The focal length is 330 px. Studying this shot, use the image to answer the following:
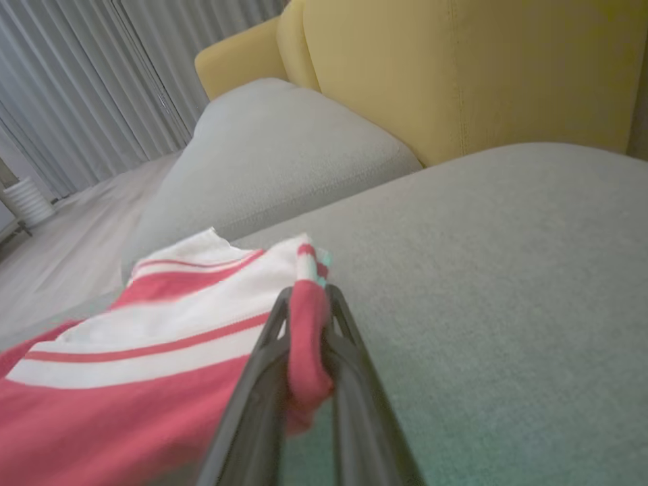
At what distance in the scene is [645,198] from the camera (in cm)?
23.7

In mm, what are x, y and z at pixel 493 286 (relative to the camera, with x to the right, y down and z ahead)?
(102, 27, 204)

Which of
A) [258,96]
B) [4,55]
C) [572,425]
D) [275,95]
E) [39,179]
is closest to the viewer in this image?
[572,425]

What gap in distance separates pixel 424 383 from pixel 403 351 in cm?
2.2

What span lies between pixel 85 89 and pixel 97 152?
22.92 inches

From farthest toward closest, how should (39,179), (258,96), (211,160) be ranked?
(39,179) > (258,96) > (211,160)

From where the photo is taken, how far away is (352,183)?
0.535 meters

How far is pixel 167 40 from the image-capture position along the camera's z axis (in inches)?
117.83

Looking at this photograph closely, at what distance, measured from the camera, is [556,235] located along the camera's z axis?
0.750ft

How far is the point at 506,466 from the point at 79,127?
13.376 feet

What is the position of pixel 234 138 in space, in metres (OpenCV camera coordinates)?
(-0.235, -0.273, 0.885)

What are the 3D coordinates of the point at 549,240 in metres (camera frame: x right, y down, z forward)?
(0.148, -0.001, 0.226)

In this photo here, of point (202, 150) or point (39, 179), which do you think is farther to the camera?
point (39, 179)

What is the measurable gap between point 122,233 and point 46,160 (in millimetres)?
2354

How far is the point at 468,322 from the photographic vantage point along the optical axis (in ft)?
0.611

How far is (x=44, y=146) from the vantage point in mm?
3159

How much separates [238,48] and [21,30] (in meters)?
2.045

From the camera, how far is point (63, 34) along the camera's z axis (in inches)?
110.33

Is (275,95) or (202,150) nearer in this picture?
(202,150)

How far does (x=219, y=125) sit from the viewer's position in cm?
117.9

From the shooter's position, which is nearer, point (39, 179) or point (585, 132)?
point (585, 132)

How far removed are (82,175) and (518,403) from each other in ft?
13.776

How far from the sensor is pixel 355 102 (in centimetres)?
93.5
